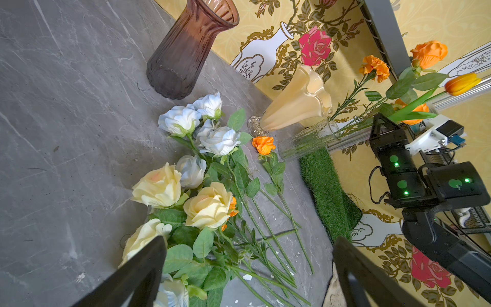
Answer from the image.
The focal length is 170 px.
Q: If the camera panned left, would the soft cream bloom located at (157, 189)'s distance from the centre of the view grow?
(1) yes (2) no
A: 2
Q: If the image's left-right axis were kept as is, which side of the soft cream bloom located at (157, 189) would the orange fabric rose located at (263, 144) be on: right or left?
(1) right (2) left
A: 1
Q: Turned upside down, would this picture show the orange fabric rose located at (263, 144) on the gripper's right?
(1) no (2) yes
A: 1
